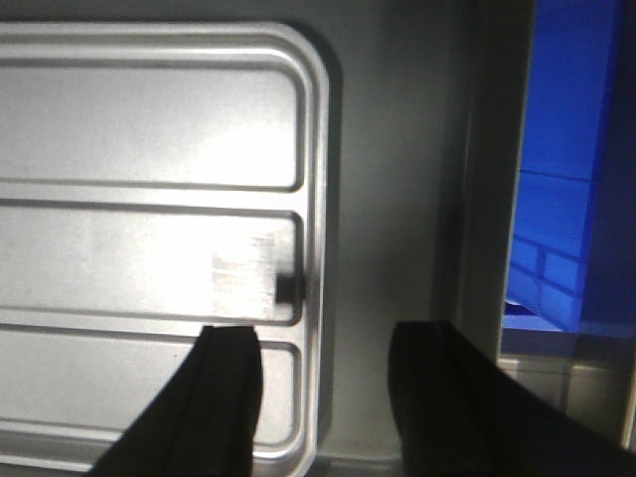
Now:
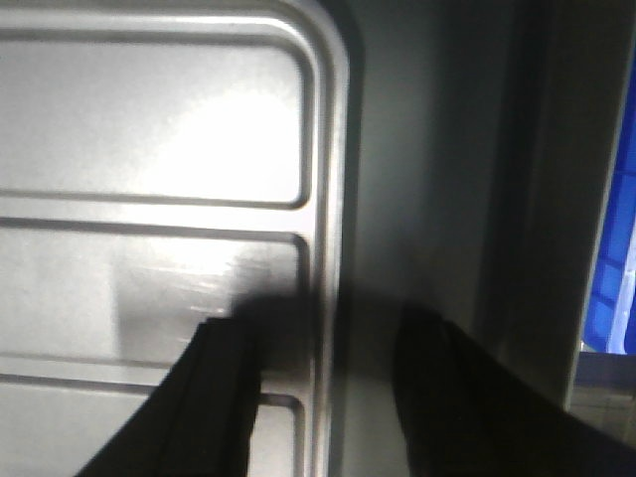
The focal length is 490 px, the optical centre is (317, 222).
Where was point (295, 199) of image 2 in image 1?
[292, 184]
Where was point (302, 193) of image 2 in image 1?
[297, 179]
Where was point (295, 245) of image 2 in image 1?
[293, 220]
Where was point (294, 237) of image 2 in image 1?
[292, 213]
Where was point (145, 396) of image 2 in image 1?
[175, 343]
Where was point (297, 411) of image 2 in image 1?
[295, 355]
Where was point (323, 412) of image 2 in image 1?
[316, 356]
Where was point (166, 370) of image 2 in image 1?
[192, 322]
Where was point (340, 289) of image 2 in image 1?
[328, 256]
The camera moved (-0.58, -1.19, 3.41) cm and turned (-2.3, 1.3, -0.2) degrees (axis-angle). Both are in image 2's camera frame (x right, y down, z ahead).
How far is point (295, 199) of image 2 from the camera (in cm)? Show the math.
In image 1: (292, 184)
Lens distortion: small
With the camera's turn undone = (292, 184) rotated by (2.3, -1.3, 0.2) degrees = (281, 164)
Shift in y = 164 − 199 = -35 px
Pixels from centre = 164 − 222 = -58 px
Depth = (focal length × move down − pixels from centre × move ahead) ÷ shift = (490 × (-1.19) − (-58) × 3.41) ÷ (-35) = (-583.1 − (-197.78)) ÷ (-35) = -385.32 ÷ (-35) = 11.0 cm
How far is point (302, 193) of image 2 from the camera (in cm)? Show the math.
In image 1: (297, 179)
Lens distortion: small
With the camera's turn undone = (297, 179) rotated by (2.3, -1.3, 0.2) degrees = (286, 159)
Shift in y = 159 − 193 = -34 px
Pixels from centre = 159 − 222 = -63 px
Depth = (focal length × move down − pixels from centre × move ahead) ÷ shift = (490 × (-1.19) − (-63) × 3.41) ÷ (-34) = (-583.1 − (-214.83)) ÷ (-34) = -368.27 ÷ (-34) = 10.8 cm
